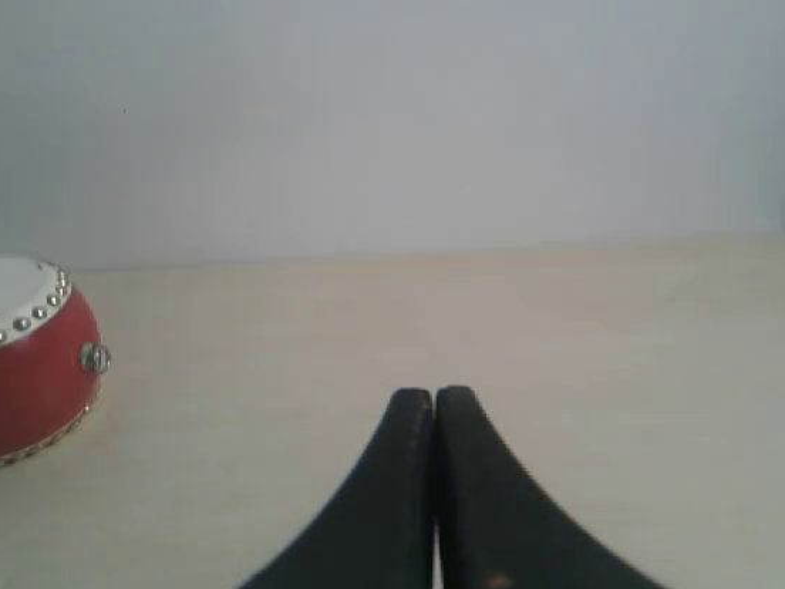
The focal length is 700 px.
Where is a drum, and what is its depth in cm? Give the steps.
Location: (27, 366)
Opposite edges: (40, 261), (40, 450)
Span in pixels = 450 − 261 = 189 px
True span ≈ 12.8 cm
Distance from the camera = focal length × true span ÷ span in pixels = 700 × 12.8 ÷ 189 = 47.4 cm
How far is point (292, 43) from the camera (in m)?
0.555
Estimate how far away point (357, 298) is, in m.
0.615
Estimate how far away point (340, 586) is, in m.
0.065
